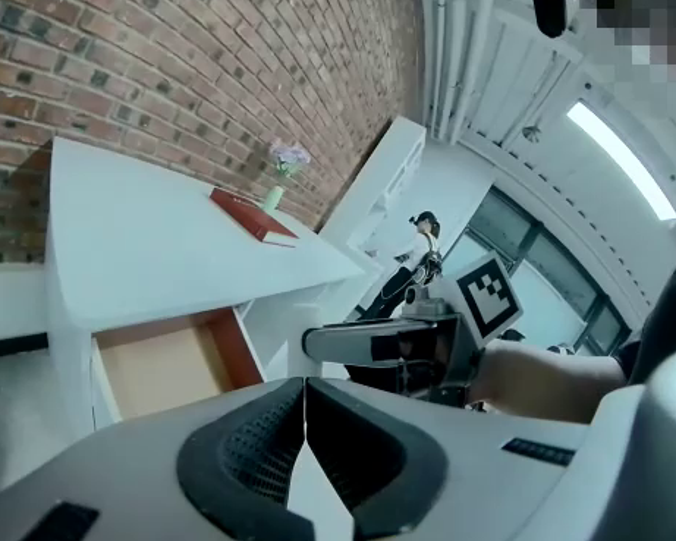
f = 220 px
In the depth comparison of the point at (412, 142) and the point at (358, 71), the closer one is the point at (358, 71).
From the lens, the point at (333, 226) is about six feet away.
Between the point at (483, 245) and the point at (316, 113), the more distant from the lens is the point at (483, 245).
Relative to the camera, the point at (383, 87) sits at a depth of five feet.
